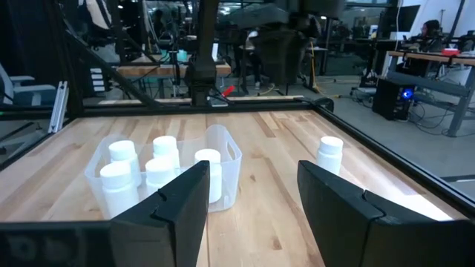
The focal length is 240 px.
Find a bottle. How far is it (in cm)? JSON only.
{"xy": [330, 149], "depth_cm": 39.2}
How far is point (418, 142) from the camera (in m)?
2.585
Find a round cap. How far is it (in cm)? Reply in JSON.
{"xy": [121, 148], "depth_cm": 29.3}
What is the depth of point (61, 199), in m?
0.363
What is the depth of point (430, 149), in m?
2.438
